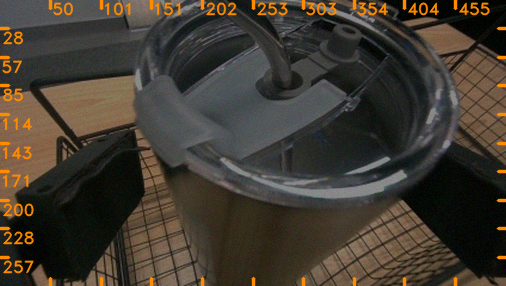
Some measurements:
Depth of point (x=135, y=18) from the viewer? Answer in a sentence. Relative to the camera, point (x=135, y=18) sits at a depth of 152 cm.
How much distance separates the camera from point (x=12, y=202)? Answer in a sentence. Point (x=12, y=202) is at a depth of 21 cm.
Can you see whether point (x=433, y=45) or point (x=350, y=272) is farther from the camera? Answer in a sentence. Measured from the camera, the farther of point (x=433, y=45) and point (x=350, y=272) is point (x=433, y=45).
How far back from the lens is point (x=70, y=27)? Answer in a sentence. The camera is separated from point (x=70, y=27) by 140 cm.
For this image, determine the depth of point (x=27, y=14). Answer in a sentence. The camera sees point (x=27, y=14) at a depth of 127 cm.
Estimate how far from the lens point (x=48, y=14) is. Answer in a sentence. The camera depth at point (x=48, y=14) is 130 cm.
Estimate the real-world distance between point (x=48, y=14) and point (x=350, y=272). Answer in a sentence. Point (x=350, y=272) lies at a distance from point (x=48, y=14) of about 174 cm.
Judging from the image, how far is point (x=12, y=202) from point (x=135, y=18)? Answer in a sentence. The Euclidean distance from point (x=12, y=202) to point (x=135, y=18) measures 161 cm.
